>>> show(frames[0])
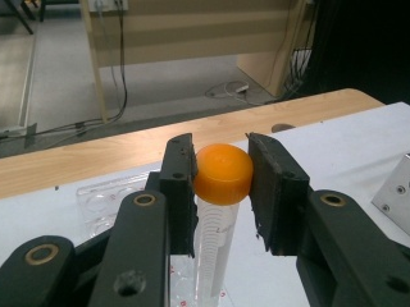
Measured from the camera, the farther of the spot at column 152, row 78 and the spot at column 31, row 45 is the spot at column 31, row 45.
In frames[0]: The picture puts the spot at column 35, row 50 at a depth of 2.37 m.
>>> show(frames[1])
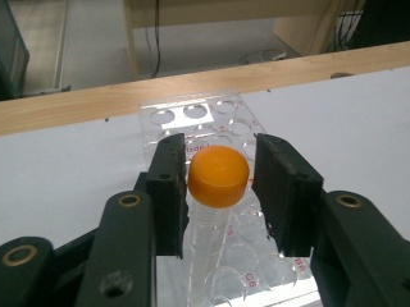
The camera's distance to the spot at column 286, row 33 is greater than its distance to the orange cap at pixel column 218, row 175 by 1.96 m.
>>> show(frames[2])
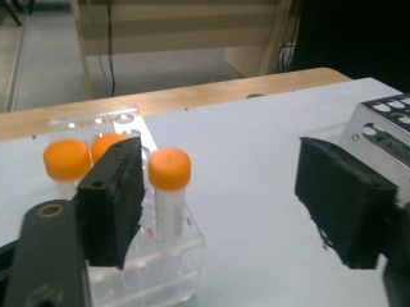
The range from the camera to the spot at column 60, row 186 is 0.13 m.
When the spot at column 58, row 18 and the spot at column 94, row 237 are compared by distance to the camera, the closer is the spot at column 94, row 237.
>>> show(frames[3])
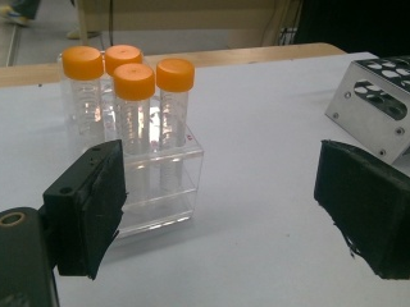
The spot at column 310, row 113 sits 0.37 m from the camera.
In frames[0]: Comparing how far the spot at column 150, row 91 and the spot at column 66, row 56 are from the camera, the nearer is the spot at column 150, row 91.
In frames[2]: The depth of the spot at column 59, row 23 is 2.81 m.
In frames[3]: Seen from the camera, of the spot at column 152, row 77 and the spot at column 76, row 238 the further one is the spot at column 152, row 77.
